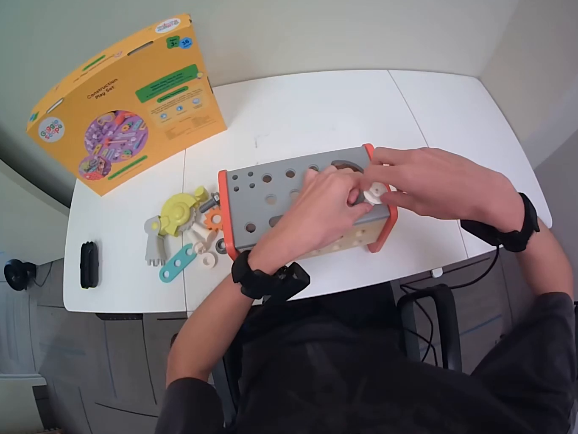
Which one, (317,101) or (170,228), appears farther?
(317,101)

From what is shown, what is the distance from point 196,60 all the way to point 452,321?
716mm

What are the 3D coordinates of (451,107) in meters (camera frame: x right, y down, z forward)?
(0.499, -0.340, 0.637)

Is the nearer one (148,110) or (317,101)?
(148,110)

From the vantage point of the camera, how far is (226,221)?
1.173 feet

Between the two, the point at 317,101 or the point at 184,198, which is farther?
the point at 317,101

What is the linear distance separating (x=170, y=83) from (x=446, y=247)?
2.192 feet

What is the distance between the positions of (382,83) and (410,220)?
0.444m

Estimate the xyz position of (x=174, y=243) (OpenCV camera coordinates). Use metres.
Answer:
(-0.246, 0.057, 0.521)

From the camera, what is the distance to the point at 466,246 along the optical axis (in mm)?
485

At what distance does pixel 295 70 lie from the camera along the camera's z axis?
22.50 inches

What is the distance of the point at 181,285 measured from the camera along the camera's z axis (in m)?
0.488

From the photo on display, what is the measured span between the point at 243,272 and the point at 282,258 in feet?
0.158

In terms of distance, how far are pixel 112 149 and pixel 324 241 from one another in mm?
517

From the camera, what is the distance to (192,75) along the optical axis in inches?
17.01

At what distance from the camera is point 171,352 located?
30.8 cm

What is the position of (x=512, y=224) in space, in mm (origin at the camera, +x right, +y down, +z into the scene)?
(228, 7, 193)

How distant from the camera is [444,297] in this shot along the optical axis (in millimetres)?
442

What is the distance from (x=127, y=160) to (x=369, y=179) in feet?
1.823

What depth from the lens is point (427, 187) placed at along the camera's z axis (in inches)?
9.40

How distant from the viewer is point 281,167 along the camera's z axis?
0.392 m
